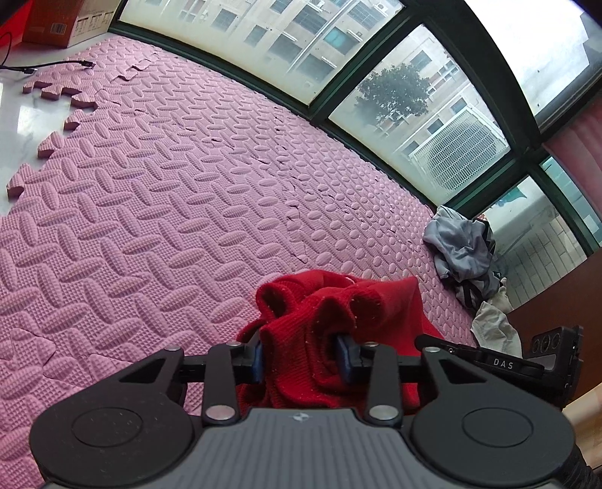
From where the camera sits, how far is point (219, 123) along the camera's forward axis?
0.35m

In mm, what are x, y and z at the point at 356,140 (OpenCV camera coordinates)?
(151, -349, 715)

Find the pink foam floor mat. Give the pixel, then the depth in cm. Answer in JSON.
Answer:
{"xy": [151, 226], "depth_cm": 20.3}

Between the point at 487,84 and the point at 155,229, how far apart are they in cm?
83.0

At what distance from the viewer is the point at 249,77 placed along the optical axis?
532 mm

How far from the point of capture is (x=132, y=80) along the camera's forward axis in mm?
289

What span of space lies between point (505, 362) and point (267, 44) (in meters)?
0.72

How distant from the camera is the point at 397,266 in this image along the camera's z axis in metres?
0.44

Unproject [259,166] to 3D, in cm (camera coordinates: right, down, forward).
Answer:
(-5.8, -13.2, 35.4)

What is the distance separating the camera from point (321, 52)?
0.51 meters

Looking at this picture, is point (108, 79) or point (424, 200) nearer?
point (108, 79)

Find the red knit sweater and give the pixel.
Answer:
(331, 331)

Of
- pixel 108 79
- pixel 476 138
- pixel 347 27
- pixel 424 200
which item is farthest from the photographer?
pixel 424 200

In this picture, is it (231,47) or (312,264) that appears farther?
(231,47)

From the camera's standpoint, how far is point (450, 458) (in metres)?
0.04

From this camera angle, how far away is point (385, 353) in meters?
0.09

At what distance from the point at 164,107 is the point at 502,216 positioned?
49.27 inches

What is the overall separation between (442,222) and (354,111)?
36.8 centimetres

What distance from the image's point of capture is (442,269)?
544 millimetres
